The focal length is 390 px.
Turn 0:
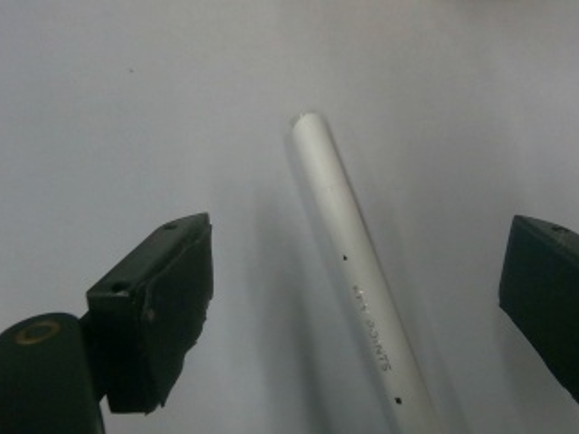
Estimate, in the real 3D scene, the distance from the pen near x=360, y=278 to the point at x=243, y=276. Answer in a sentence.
A straight line from the pen near x=360, y=278 to the point at x=243, y=276 would be 0.042 m long.
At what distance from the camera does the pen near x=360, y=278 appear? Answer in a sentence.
The camera sees the pen near x=360, y=278 at a depth of 0.127 m.
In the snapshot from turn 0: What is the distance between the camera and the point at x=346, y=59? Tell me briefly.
The point at x=346, y=59 sits 0.150 m from the camera.
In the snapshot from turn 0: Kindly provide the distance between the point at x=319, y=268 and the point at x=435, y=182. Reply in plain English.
Straight-line distance, the point at x=319, y=268 to the point at x=435, y=182: 0.054 m.
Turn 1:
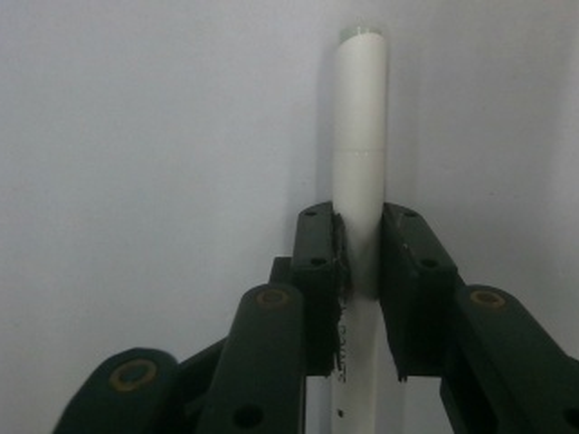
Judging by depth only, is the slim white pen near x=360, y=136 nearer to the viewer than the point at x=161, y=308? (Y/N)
Y
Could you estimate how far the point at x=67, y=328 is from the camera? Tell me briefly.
The depth of the point at x=67, y=328 is 0.117 m.
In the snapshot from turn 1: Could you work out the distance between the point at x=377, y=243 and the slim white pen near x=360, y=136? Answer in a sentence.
The Euclidean distance from the point at x=377, y=243 to the slim white pen near x=360, y=136 measures 0.026 m.
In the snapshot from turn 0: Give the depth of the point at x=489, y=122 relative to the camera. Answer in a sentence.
The picture puts the point at x=489, y=122 at a depth of 0.145 m.
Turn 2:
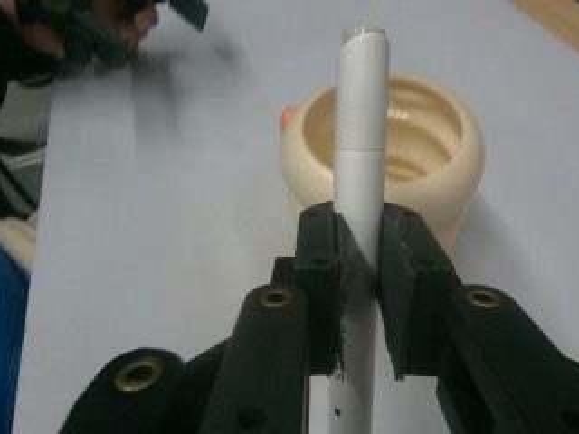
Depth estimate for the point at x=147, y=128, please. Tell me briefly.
The point at x=147, y=128 is at a depth of 0.368 m.
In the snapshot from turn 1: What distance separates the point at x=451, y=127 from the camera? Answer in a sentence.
The point at x=451, y=127 appears at a camera distance of 0.105 m.
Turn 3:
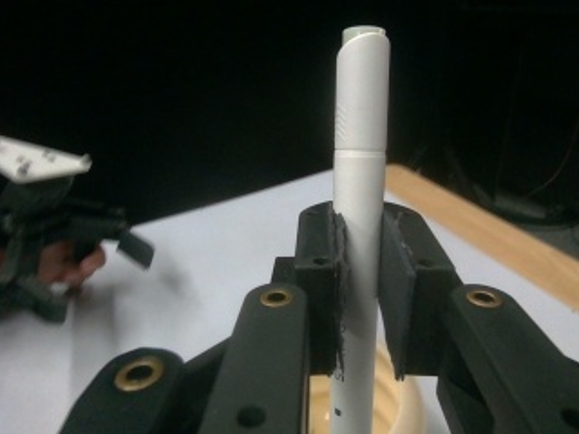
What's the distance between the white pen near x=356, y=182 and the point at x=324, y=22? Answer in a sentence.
The Euclidean distance from the white pen near x=356, y=182 to the point at x=324, y=22 measures 1.055 m.
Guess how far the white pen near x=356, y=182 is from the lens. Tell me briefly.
The depth of the white pen near x=356, y=182 is 0.082 m.
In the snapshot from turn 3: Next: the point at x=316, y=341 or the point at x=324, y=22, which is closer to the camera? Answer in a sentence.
Of the two, the point at x=316, y=341 and the point at x=324, y=22, the one nearest the camera is the point at x=316, y=341.
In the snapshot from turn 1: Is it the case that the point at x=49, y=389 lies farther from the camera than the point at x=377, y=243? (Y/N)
Y
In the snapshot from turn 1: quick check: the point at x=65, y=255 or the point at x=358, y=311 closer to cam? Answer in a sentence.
Of the point at x=65, y=255 and the point at x=358, y=311, the camera is closer to the point at x=358, y=311.
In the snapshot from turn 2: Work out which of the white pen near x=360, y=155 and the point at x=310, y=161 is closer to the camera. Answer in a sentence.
Between the white pen near x=360, y=155 and the point at x=310, y=161, the one more in the foreground is the white pen near x=360, y=155.
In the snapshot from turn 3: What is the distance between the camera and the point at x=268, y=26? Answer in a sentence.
From where the picture was taken, the point at x=268, y=26 is about 0.944 m away.
